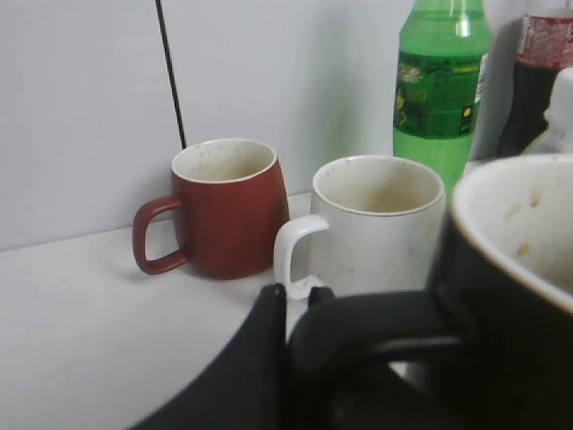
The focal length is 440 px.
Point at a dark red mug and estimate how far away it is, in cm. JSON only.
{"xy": [224, 205], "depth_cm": 29.8}
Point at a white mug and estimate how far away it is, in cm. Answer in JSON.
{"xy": [376, 224], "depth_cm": 24.8}
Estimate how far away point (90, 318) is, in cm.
30.4
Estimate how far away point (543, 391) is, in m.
0.063
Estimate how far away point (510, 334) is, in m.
0.066
